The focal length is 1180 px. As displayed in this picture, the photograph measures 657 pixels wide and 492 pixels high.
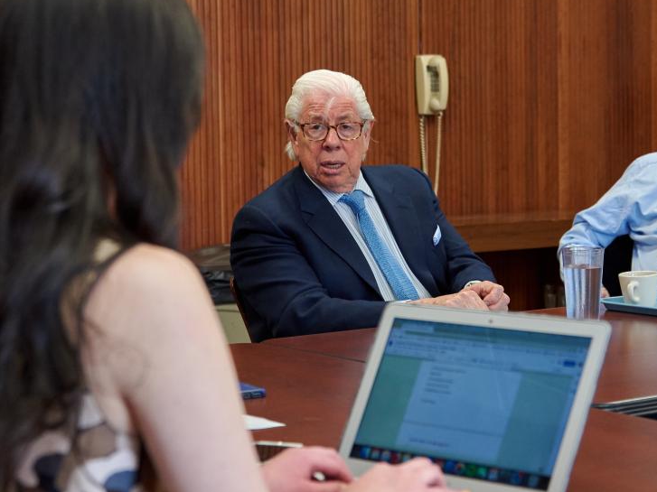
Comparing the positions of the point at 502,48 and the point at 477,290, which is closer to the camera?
the point at 477,290

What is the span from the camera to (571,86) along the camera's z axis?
5689 millimetres

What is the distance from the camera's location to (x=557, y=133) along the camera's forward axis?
5.67 metres

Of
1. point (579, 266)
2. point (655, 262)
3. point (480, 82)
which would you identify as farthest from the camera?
point (480, 82)

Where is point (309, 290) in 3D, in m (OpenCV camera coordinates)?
(-0.04, 0.10, 2.77)

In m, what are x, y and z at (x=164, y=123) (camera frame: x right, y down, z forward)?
(-0.13, -0.10, 0.94)

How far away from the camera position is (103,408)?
0.89m

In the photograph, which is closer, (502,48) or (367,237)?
(367,237)

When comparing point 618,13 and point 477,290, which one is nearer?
point 477,290

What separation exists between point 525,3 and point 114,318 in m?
4.89

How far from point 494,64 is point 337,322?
9.89 ft

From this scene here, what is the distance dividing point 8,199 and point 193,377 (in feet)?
0.64

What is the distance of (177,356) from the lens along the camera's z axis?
2.85ft

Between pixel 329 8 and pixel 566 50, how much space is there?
4.52 ft

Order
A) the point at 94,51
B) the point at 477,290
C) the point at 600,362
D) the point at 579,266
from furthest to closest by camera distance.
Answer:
the point at 477,290, the point at 579,266, the point at 600,362, the point at 94,51

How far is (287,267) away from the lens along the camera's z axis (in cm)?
282

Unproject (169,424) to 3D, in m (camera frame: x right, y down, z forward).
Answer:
(-0.12, 0.13, 0.88)

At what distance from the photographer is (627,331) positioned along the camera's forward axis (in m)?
2.33

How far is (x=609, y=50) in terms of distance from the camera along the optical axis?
580 cm

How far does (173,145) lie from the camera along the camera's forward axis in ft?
3.13

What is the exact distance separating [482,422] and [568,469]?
0.34 ft

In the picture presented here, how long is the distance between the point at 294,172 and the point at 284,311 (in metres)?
0.48

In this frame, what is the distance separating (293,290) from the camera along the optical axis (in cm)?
276
